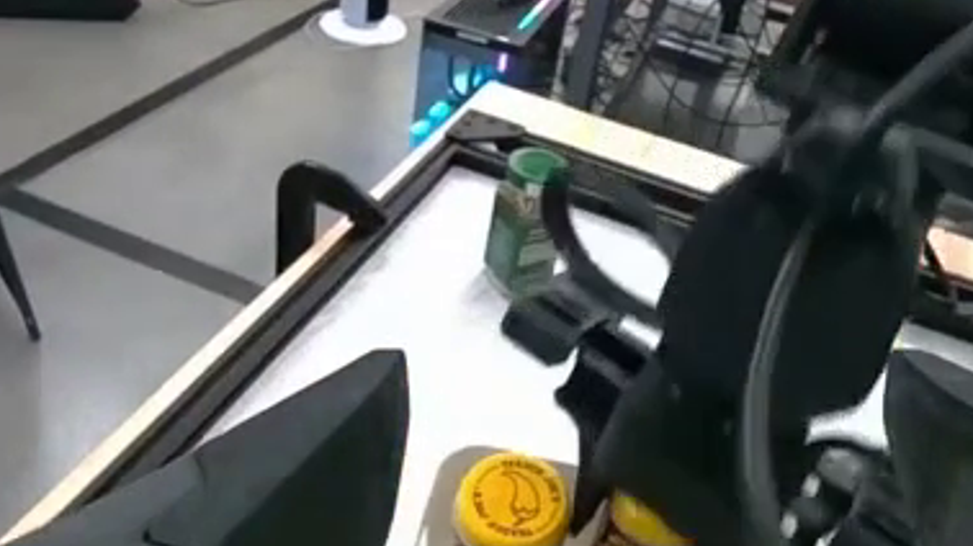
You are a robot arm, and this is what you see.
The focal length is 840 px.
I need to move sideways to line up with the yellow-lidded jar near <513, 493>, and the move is 1.5 inches left.
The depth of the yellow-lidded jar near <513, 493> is 14.1 inches.
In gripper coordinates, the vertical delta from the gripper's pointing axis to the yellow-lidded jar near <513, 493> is 6.6 inches down.
